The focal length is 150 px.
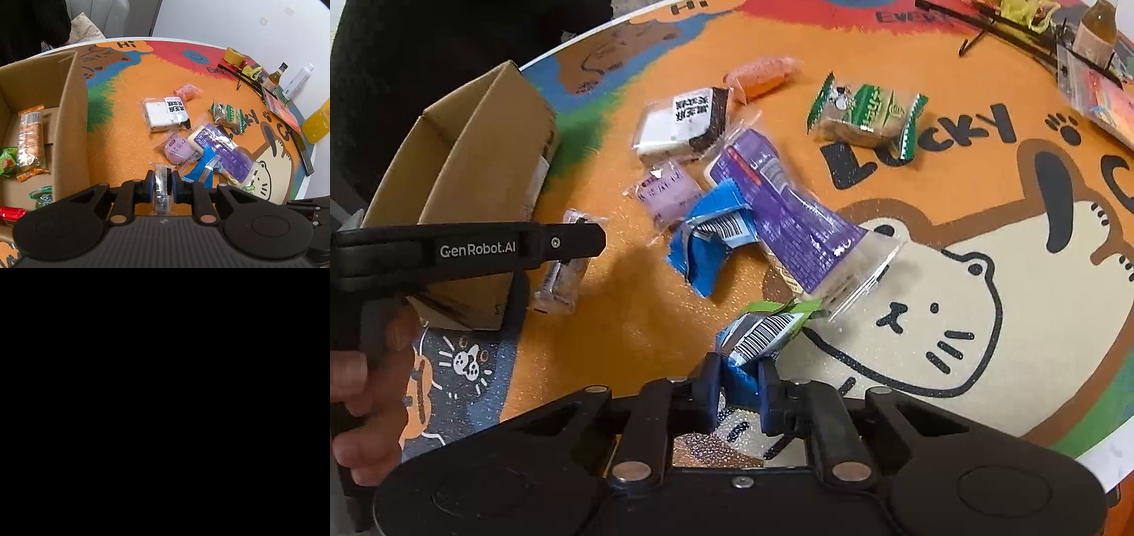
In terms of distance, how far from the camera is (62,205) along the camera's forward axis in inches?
2.40

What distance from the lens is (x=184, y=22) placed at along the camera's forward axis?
114.8 centimetres

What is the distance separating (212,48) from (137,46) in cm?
33.9

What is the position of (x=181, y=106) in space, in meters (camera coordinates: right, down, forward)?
(0.028, -0.050, 0.239)

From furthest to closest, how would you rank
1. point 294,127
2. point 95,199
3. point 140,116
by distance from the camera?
point 294,127 → point 140,116 → point 95,199

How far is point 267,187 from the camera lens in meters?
0.24

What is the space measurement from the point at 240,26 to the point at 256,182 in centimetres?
100.5

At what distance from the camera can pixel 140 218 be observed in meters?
0.06

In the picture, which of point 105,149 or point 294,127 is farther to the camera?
point 294,127

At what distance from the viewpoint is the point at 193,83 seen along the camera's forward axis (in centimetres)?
33.9

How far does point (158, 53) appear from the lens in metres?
0.38

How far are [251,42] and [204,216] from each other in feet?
3.44

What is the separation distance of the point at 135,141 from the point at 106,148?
4.4cm

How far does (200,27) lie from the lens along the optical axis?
1.02 metres

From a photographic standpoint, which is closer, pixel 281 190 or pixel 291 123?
pixel 281 190

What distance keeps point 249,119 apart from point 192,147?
216mm

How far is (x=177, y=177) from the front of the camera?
4.96 inches

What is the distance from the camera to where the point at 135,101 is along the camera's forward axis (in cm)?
26.2

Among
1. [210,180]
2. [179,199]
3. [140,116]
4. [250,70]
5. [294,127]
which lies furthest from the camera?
[250,70]

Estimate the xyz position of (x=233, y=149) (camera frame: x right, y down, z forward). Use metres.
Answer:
(0.104, 0.017, 0.211)

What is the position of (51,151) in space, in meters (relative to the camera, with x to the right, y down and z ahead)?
(-0.152, 0.018, 0.169)

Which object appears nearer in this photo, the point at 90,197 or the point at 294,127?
the point at 90,197

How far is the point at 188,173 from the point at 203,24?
4.217ft
